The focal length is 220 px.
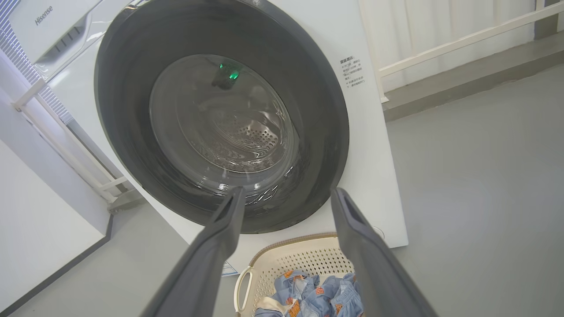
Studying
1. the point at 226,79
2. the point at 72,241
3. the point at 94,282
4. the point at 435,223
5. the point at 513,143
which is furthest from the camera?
the point at 72,241

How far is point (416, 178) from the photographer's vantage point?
0.731 m

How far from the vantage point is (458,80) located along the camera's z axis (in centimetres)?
105.7

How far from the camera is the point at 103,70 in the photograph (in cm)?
35.1

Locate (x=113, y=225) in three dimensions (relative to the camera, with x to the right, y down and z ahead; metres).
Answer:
(-1.185, 0.475, 1.517)

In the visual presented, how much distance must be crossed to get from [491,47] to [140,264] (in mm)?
2062

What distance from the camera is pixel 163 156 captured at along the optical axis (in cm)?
46.9

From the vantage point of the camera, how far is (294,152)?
429 millimetres

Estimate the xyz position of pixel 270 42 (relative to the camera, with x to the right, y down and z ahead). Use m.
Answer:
(-0.012, -0.159, 0.292)

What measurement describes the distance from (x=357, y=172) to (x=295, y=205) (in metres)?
0.142

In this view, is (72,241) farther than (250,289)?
Yes

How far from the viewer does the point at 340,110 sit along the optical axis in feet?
1.051

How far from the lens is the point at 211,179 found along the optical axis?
507 mm

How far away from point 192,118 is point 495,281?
69.8 cm

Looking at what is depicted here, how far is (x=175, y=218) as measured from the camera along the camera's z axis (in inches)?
22.43

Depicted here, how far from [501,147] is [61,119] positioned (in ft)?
7.453

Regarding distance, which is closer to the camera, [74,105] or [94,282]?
[74,105]

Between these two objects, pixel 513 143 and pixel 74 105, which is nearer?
pixel 74 105

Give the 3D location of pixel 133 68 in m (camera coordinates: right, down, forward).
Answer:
(-0.242, -0.151, 0.351)

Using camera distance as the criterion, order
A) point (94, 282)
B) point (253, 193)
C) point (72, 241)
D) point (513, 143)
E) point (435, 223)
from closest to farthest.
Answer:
1. point (253, 193)
2. point (435, 223)
3. point (513, 143)
4. point (94, 282)
5. point (72, 241)

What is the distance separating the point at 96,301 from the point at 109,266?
0.234m

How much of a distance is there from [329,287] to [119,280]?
0.992 m

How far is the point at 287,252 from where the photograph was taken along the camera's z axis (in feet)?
1.843
